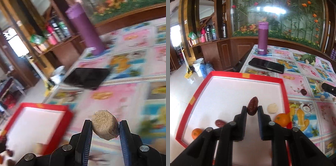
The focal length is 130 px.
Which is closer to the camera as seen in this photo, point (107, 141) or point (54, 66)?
point (107, 141)

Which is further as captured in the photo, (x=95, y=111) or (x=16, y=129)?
(x=16, y=129)

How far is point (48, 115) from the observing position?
327mm

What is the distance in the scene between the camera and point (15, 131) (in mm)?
363

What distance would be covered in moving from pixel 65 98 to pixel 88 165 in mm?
229

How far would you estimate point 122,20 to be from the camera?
111.9 cm

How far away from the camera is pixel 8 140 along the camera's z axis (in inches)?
13.71

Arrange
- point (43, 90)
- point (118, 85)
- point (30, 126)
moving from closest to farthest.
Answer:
point (118, 85), point (30, 126), point (43, 90)

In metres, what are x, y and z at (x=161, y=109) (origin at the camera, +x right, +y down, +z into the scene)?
(0.121, 0.041, 0.169)

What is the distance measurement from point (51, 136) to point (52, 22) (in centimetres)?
183.9

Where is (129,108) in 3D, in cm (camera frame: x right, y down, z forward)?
(8.0, 4.4, 21.1)

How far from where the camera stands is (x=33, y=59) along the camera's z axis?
2286 millimetres

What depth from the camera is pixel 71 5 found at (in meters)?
1.318

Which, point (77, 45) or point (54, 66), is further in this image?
point (54, 66)

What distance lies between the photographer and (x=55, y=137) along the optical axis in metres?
0.232

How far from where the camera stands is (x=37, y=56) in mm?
2205

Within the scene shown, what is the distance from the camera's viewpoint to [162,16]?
858 mm

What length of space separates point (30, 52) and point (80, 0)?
1376 millimetres

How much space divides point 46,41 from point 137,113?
77.93 inches

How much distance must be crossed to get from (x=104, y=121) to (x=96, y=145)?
4.02 inches

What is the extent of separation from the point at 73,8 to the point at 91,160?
44.8 cm

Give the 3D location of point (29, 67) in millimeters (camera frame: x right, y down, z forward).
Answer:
(-1664, -480, 3695)

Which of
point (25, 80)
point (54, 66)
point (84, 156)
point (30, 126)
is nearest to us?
point (84, 156)
